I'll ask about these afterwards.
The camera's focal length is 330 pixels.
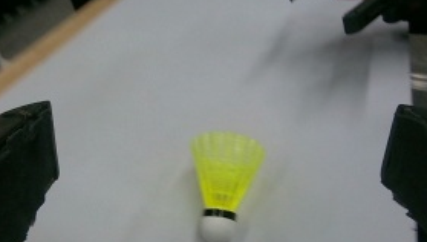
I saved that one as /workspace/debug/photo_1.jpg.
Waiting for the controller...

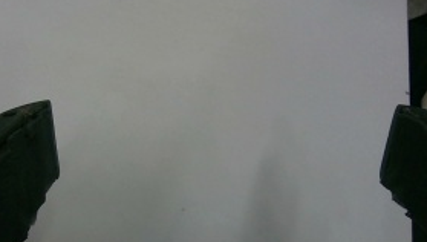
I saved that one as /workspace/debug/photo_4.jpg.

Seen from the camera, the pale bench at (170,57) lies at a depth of twenty-one centimetres.
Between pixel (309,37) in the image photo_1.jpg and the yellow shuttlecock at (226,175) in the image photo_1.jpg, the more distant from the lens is pixel (309,37) in the image photo_1.jpg.
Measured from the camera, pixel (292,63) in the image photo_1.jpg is forty-three centimetres away.
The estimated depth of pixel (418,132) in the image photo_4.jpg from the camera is eight centimetres.
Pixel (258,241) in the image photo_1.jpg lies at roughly twenty-seven centimetres from the camera.
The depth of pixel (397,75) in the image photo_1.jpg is thirty-nine centimetres.
